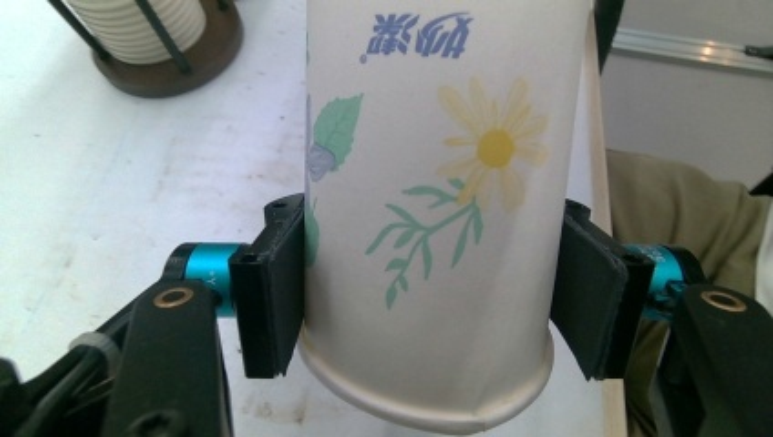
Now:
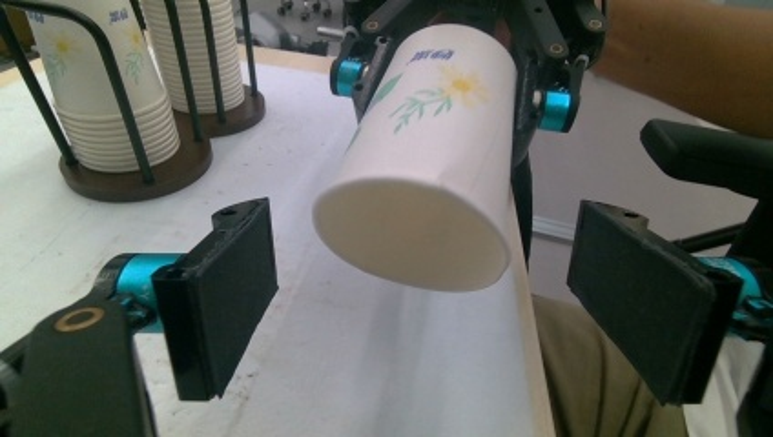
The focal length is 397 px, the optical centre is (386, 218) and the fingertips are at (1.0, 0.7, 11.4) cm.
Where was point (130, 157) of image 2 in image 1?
[158, 45]
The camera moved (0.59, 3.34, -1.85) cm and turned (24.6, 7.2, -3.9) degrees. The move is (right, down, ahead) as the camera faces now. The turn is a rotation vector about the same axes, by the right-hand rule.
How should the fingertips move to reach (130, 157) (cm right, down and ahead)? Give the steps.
In image 1: (158, 45)
Lens distortion: small
Without the rotation = (158, 45) rotated by (-24.6, -7.2, 3.9) degrees = (119, 203)
Shift in y = 203 - 157 = 46 px
Pixels from centre = 203 - 218 = -15 px
Depth = (focal length × move down - pixels from centre × move ahead) / shift = (397 × 3.34 - (-15) × (-1.85)) / 46 = (1325.98 - 27.75) / 46 = 1298.23 / 46 = 28.2 cm
Right of the camera ≈ -18.4 cm
Down from the camera ≈ -4.4 cm
From the fingertips = (right, down, depth) - fingertips = (-18.4, -4.4, 28.2) - (1.0, 0.7, 11.4) = (-19.4, -5.1, 16.8) cm
Between the fingers? no
